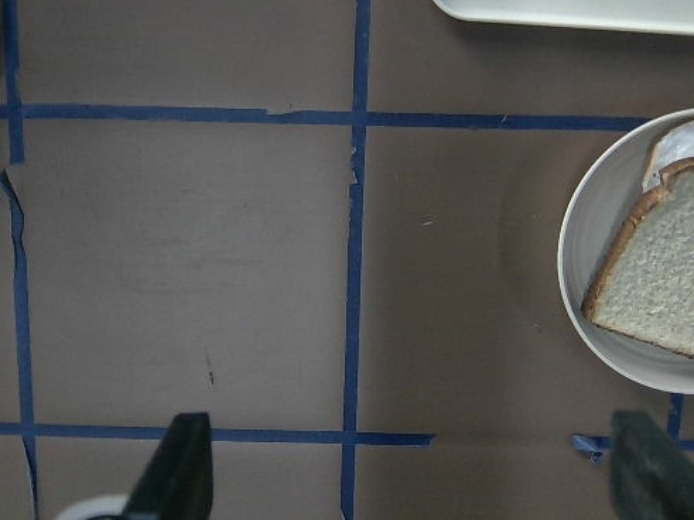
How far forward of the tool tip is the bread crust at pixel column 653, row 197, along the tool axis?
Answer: 25.4 centimeters
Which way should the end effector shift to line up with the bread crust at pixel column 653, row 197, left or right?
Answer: Right
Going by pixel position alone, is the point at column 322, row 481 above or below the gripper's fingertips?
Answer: Below
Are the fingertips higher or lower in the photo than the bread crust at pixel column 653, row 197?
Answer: Lower
